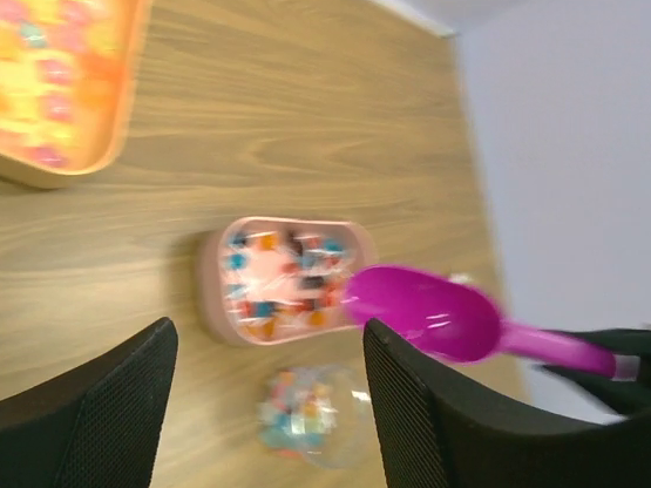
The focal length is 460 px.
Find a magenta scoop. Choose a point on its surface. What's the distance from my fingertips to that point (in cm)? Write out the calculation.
Where the fingertips would meet: pixel (267, 327), depth ≈ 14.9 cm
Magenta scoop: pixel (449, 319), depth ≈ 33.3 cm
Forward = object depth - fingertip depth = 33.3 - 14.9 = 18.4 cm
Right of the fingertips ≈ 12.5 cm
Down from the fingertips ≈ 1.8 cm
Total distance = sqrt(forward^2 + right^2 + down^2) = sqrt(18.4^2 + 12.5^2 + 1.8^2) = 22.3 cm
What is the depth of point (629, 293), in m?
0.727
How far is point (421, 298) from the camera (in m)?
0.335
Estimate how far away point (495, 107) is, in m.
0.831
